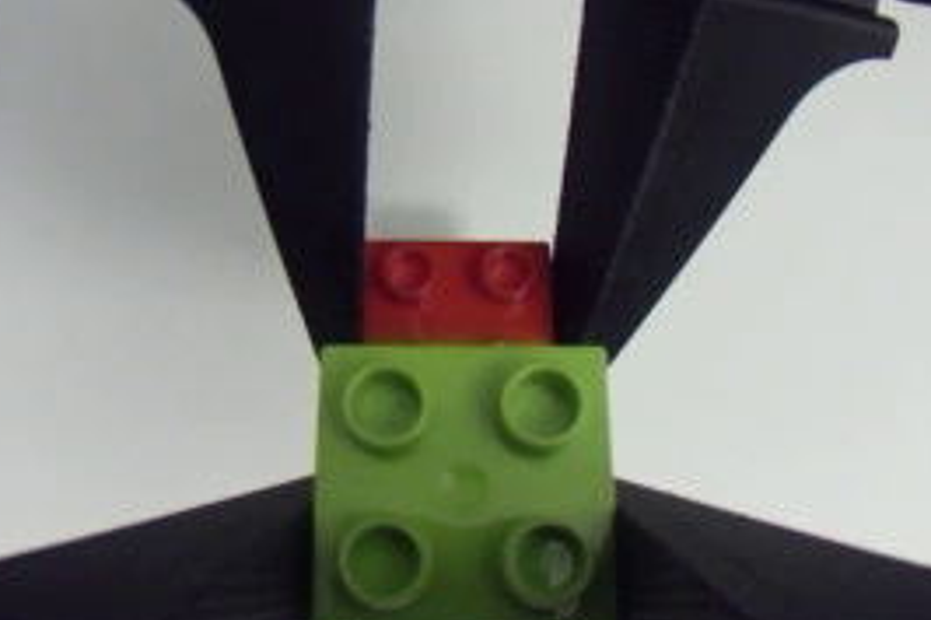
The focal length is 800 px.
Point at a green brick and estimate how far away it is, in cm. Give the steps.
Position in the image: (467, 492)
Edges: (313, 488), (614, 488)
Span in the image = 614 - 313 = 301 px
Actual span ≈ 3.2 cm
Depth = focal length * actual span / span in the image = 800 * 3.2 / 301 = 8.5 cm
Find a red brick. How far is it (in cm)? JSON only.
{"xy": [460, 288], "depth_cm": 12.9}
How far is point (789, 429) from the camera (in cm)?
29.4
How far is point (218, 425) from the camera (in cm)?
24.6
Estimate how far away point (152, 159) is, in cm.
27.3
